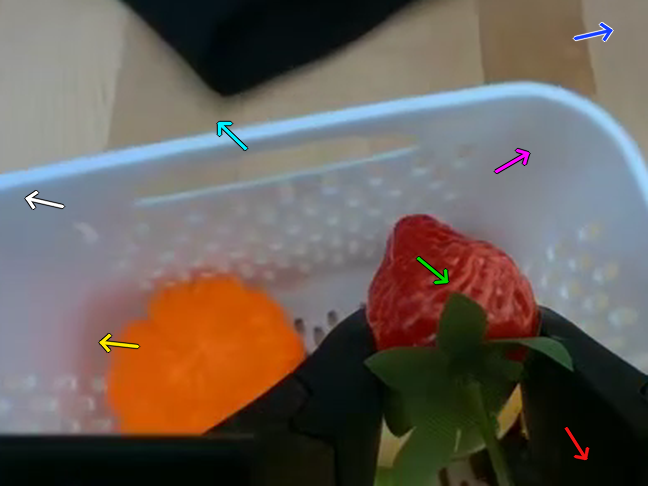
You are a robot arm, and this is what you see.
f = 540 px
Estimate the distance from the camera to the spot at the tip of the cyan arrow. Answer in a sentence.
The camera depth at the spot at the tip of the cyan arrow is 205 millimeters.
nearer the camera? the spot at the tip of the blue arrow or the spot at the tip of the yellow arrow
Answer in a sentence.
Of the spot at the tip of the blue arrow and the spot at the tip of the yellow arrow, the lower depth value goes to the spot at the tip of the yellow arrow.
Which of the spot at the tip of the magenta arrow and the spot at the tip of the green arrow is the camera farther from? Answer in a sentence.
Between the spot at the tip of the magenta arrow and the spot at the tip of the green arrow, the greater distance from the camera belongs to the spot at the tip of the magenta arrow.
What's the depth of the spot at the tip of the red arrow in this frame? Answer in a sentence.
The camera is separated from the spot at the tip of the red arrow by 67 millimeters.
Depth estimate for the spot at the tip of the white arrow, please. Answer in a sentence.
Seen from the camera, the spot at the tip of the white arrow lies at a depth of 108 millimeters.
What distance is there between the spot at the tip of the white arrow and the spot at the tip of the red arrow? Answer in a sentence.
Measured in 3D, the distance from the spot at the tip of the white arrow to the spot at the tip of the red arrow is 105 millimeters.
